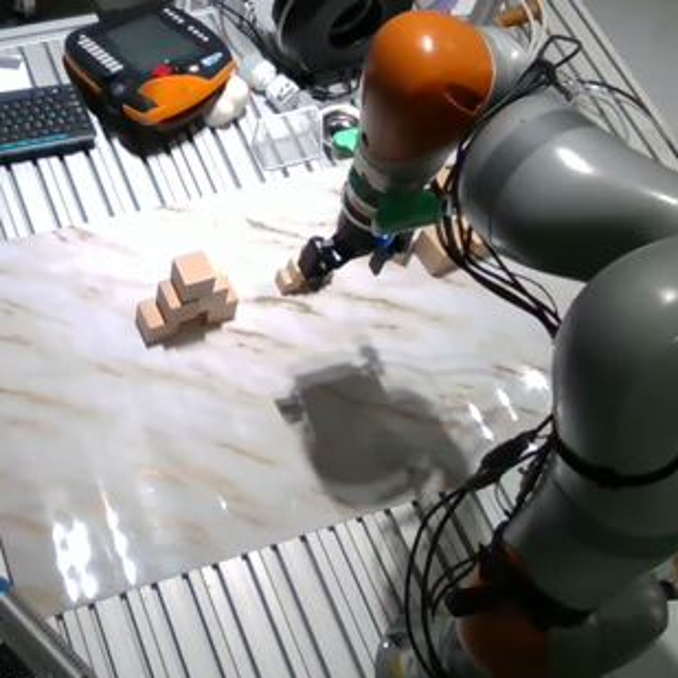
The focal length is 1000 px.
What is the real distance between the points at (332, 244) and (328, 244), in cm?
0.7
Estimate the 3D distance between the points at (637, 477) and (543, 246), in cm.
20.7
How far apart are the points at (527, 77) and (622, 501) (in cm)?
43.2
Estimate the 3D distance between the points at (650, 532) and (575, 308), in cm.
22.2
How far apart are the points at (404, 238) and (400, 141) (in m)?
0.27
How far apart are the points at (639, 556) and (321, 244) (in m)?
0.54
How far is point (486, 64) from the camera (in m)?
0.97
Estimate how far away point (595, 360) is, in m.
0.72
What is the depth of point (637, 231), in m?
0.81
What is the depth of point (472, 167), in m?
0.88
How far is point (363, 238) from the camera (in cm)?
120.2
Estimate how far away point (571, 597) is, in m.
0.90
